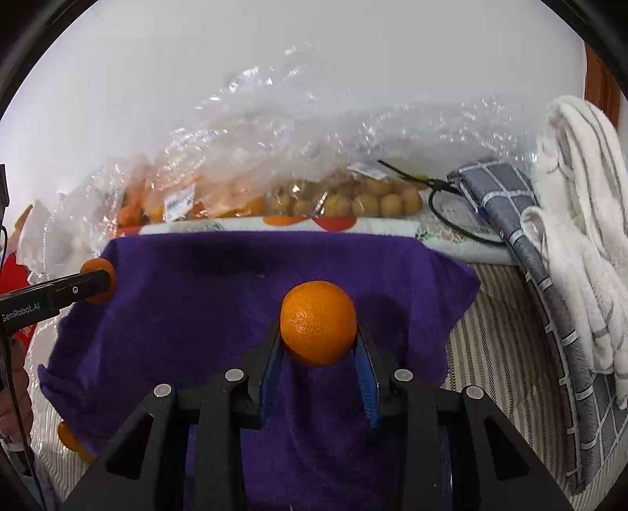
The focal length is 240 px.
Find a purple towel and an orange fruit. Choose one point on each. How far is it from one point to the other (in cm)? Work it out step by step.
Purple towel: pixel (195, 300), depth ≈ 18.6 cm
Orange fruit: pixel (317, 322), depth ≈ 9.9 cm
Gap across the image ≈ 10.4 cm
Depth gap = 18.6 - 9.9 = 8.7 cm
Straight-line distance = √(gap across the image² + depth gap²) = √(10.4² + 8.7²) = 13.6 cm
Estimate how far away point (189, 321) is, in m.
0.173
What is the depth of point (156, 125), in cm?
25.8
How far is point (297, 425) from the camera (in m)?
0.117
